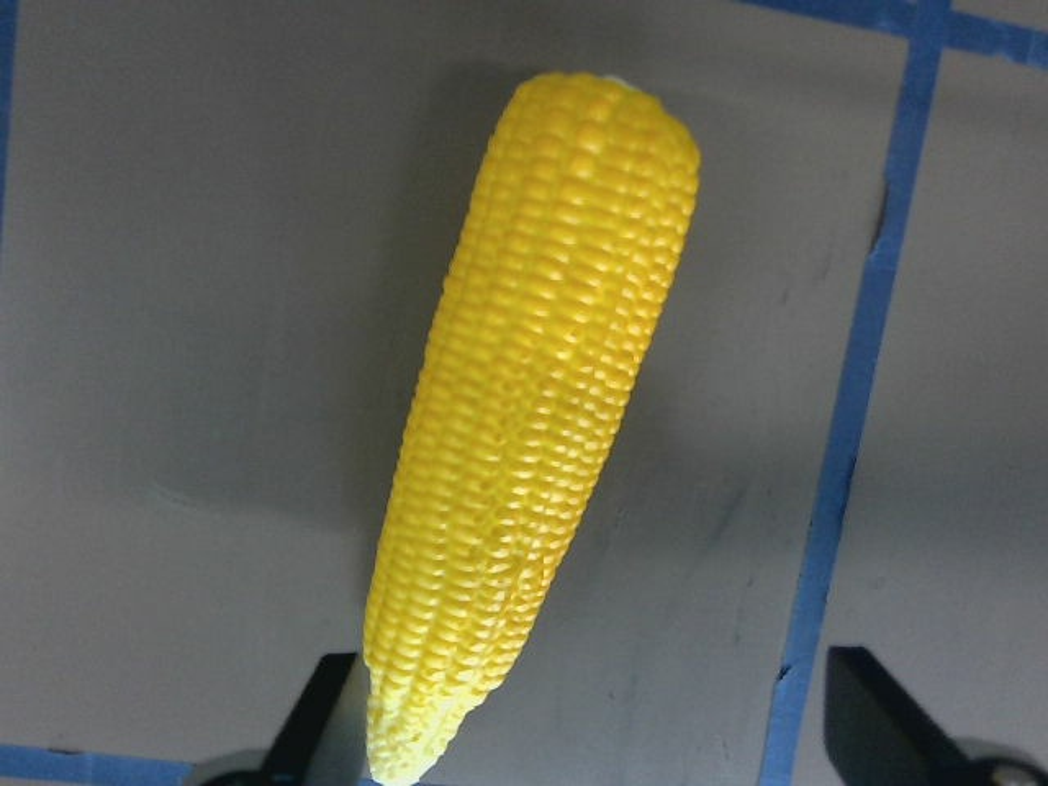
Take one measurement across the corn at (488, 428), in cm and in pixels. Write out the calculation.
Real size ≈ 4.7 cm
Edge pixels: (413, 405), (602, 464)
Size in pixels = √((602 − 413)² + (464 − 405)²) = 198 px
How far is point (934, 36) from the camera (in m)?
0.205
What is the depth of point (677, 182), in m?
0.166
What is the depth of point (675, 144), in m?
0.164
